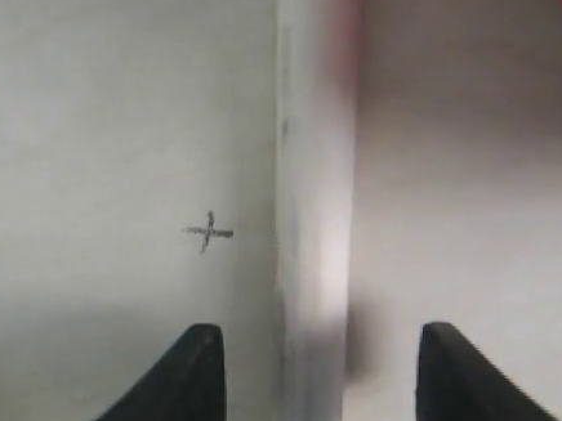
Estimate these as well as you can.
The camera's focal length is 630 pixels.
Report the depth value at pixel [465, 354]. (Unit: inches) -> Roughly 4.0 inches.
which of pixel [99, 381] and pixel [405, 161] does the camera see from farther away -> Pixel [99, 381].
distance camera pixel [325, 161]
(Unit: inches) -> Roughly 4.9 inches.
At what distance from the camera does pixel [258, 223] appear (inches)? -> Roughly 5.1 inches.
